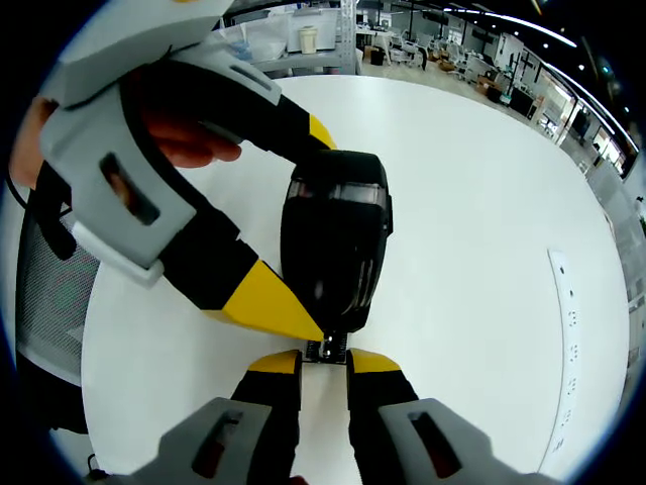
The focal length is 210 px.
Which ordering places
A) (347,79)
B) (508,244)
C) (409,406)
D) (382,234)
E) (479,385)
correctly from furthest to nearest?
(347,79)
(508,244)
(479,385)
(382,234)
(409,406)

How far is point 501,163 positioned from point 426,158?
147 mm

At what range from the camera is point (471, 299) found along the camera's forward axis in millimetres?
137

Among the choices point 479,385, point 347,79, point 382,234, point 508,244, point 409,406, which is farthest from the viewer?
point 347,79

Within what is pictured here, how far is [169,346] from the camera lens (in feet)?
0.409

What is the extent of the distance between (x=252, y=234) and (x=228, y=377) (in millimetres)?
114

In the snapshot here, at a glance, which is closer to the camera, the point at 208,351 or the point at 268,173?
the point at 208,351

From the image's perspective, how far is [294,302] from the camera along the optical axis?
7.0 cm

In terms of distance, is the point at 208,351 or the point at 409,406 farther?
the point at 208,351

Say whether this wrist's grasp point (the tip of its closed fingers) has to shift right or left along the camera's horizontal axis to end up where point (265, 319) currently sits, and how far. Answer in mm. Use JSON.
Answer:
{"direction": "left", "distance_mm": 23}

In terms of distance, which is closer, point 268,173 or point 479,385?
point 479,385

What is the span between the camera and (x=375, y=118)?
0.846ft

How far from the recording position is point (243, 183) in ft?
0.659

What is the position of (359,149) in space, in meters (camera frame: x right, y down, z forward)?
(0.037, -0.114, 0.221)

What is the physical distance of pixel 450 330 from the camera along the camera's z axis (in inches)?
5.03

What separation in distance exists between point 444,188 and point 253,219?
0.622ft

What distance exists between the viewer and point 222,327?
134 mm

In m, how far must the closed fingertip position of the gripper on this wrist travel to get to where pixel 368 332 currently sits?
0.025

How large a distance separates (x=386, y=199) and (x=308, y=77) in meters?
0.481

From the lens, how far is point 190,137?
88 mm

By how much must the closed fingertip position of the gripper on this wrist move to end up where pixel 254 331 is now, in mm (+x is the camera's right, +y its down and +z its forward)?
(-54, -6, 8)

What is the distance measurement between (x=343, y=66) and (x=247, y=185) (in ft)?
2.831

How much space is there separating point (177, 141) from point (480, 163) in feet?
1.065

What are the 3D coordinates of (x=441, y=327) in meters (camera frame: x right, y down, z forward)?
(0.081, 0.056, 0.130)

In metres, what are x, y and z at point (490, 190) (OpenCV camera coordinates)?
(0.193, -0.070, 0.192)

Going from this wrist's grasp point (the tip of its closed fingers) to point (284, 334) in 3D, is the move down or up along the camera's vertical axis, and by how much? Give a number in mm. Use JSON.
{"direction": "up", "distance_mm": 32}

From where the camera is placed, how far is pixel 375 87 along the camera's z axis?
330 mm
